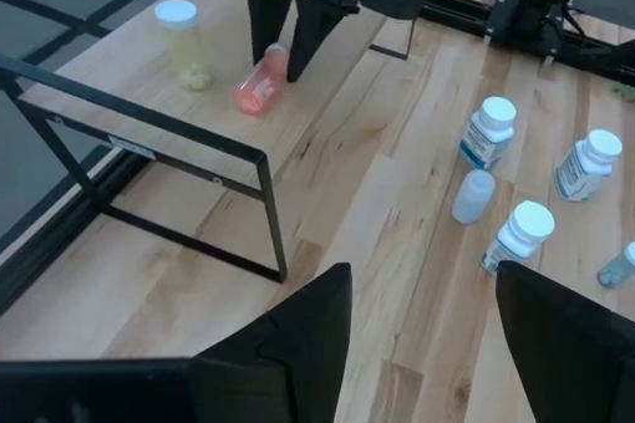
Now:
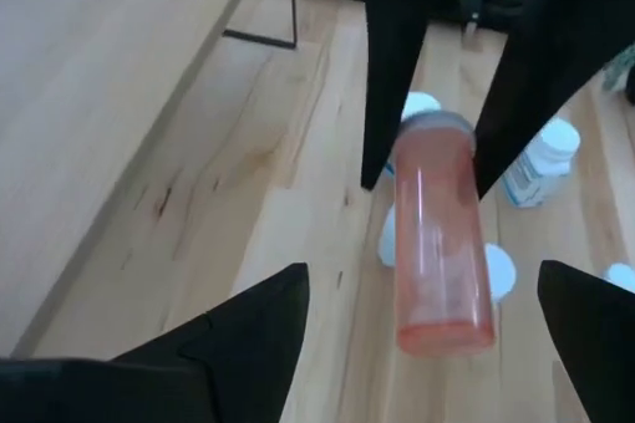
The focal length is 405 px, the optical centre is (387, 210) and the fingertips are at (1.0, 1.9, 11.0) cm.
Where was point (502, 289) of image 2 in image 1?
[543, 232]
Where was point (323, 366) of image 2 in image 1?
[402, 274]
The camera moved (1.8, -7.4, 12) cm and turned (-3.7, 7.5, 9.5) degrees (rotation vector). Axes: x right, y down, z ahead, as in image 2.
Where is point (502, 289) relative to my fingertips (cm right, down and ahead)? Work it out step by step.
Match in image 1: (543, 232)
Lens distortion: small
Without the rotation = (543, 232) rotated by (3.7, -7.5, -9.5) degrees = (484, 185)
Shift in y = 185 − 289 = -104 px
Pixels from centre = 185 − 210 = -25 px
Depth = (focal length × move down − pixels from centre × move ahead) ÷ shift = (405 × (-7.4) − (-25) × 12) ÷ (-104) = (-2997 − (-300)) ÷ (-104) = -2697 ÷ (-104) = 25.9 cm
Right of the camera = (x − centre x) × depth ÷ focal length = (502 − 387) × 25.9 ÷ 405 = 7.4 cm
Down from the camera = (y − centre y) × depth ÷ focal length = (289 − 210) × 25.9 ÷ 405 = 5.1 cm
From the fingertips = (right, down, depth) − fingertips = (7.4, 5.1, 25.9) − (1.0, 1.9, 11.0) = (6.4, 3.2, 14.9) cm
Would closing now pinch that exact spot? no
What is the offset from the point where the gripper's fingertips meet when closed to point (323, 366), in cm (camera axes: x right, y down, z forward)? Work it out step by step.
Match in image 1: (402, 274)
Lens distortion: small
Without the rotation = (402, 274) rotated by (3.7, -7.5, -9.5) degrees = (357, 249)
Shift in y = 249 − 366 = -117 px
Pixels from centre = 249 − 210 = 39 px
Depth = (focal length × move down − pixels from centre × move ahead) ÷ shift = (405 × (-7.4) − 39 × 12) ÷ (-117) = (-2997 − 468) ÷ (-117) = -3465 ÷ (-117) = 29.6 cm
Right of the camera = (x − centre x) × depth ÷ focal length = (323 − 387) × 29.6 ÷ 405 = -4.7 cm
Down from the camera = (y − centre y) × depth ÷ focal length = (366 − 210) × 29.6 ÷ 405 = 11.4 cm
From the fingertips = (right, down, depth) − fingertips = (-4.7, 11.4, 29.6) − (1.0, 1.9, 11.0) = (-5.7, 9.5, 18.6) cm
Would closing now pinch that exact spot? no
